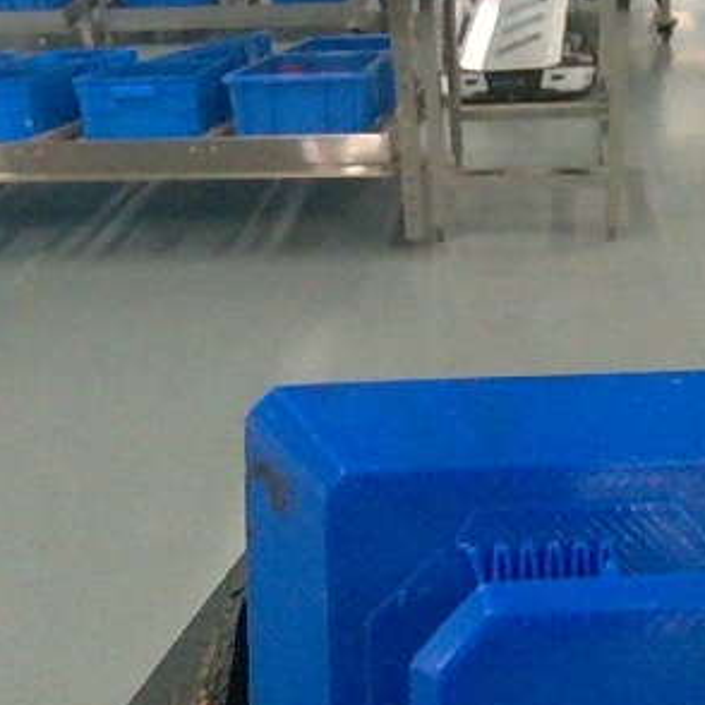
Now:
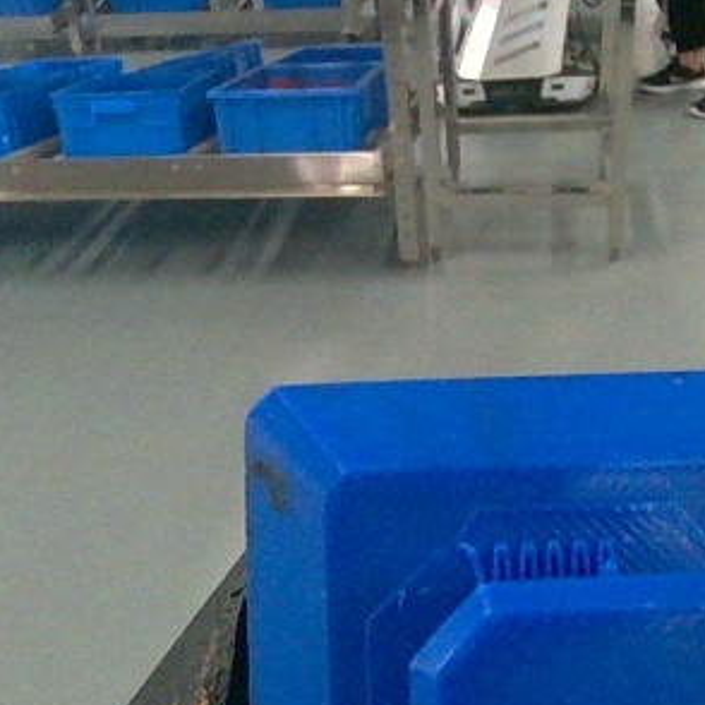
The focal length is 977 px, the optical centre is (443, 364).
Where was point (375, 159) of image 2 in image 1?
[382, 141]
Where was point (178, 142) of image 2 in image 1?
[195, 125]
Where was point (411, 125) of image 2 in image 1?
[417, 111]
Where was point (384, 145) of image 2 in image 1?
[391, 128]
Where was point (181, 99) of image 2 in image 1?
[197, 84]
